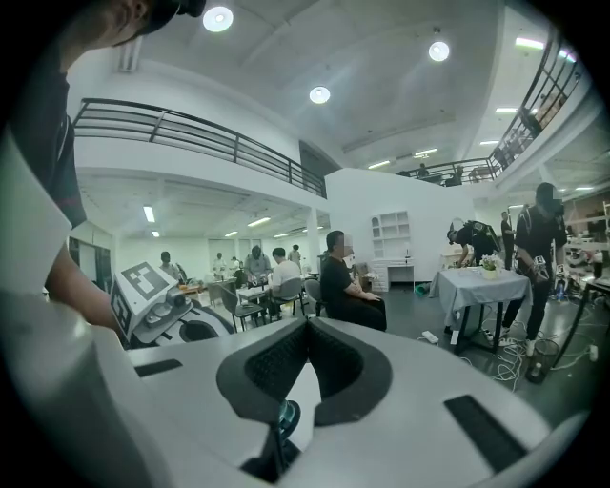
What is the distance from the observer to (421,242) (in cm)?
332.8

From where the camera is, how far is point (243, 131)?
3007mm

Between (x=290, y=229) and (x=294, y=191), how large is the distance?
2.701 meters

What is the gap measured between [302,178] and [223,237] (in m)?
4.583

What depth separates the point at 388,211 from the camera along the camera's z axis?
3797mm

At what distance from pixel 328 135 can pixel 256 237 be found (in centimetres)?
579.9

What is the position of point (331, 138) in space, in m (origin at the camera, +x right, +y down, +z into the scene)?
(1.198, -4.968, 5.689)

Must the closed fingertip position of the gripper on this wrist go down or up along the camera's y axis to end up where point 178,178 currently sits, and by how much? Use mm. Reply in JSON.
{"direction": "up", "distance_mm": 1278}

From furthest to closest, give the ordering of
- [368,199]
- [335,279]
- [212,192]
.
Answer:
[368,199], [212,192], [335,279]

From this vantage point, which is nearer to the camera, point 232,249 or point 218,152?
point 218,152

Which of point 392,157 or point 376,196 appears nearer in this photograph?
point 376,196

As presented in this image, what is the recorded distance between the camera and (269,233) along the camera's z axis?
262.78 inches

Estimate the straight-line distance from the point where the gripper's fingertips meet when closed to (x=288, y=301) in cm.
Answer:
256.9

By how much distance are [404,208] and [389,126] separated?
15.921ft

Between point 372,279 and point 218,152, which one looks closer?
point 218,152

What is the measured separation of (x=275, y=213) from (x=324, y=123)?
417.4cm

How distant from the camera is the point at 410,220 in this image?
3471 millimetres

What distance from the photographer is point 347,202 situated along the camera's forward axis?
4.522 meters

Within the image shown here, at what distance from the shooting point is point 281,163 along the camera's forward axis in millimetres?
3778

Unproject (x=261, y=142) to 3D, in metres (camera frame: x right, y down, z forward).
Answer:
(-1.217, -2.911, 3.436)

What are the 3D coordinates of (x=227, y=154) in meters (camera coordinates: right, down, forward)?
(-1.741, -2.052, 2.683)

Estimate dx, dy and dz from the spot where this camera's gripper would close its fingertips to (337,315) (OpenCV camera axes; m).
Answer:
(0.336, 0.638, 1.249)

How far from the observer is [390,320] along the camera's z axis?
81.37 inches

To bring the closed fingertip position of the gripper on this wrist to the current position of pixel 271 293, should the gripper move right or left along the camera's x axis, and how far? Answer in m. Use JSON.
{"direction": "left", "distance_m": 0.597}

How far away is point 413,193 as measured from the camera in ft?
11.181

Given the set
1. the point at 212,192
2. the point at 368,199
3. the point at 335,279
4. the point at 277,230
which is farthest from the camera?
the point at 277,230

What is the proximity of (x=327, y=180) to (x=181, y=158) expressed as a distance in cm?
438.0
